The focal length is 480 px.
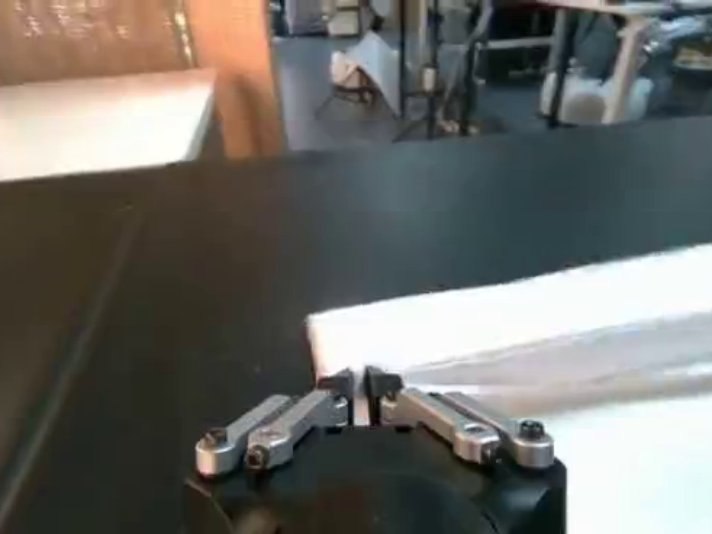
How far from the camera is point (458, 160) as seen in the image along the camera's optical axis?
585 millimetres

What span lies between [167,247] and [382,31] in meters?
3.934

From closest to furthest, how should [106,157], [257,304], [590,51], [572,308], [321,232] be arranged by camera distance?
1. [572,308]
2. [257,304]
3. [321,232]
4. [106,157]
5. [590,51]

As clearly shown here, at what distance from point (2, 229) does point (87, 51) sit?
91.5 centimetres

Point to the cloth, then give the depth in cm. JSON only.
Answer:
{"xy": [572, 327], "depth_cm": 29.0}

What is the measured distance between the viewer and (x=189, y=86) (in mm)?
962

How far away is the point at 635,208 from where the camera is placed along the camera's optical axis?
477mm

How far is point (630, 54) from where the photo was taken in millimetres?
1700

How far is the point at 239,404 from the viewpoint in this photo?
11.43 inches

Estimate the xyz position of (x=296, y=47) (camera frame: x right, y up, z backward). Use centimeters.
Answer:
(-69.1, 253.8, -549.7)

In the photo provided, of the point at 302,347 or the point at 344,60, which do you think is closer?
the point at 302,347

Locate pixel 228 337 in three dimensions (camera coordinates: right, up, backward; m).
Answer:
(-0.092, -0.051, -0.341)

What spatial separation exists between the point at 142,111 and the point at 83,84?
1.088 feet

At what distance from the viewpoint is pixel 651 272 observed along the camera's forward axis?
0.345m

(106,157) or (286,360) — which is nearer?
(286,360)

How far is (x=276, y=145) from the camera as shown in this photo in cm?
106.6

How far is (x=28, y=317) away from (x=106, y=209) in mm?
179

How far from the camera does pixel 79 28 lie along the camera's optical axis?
115.0cm
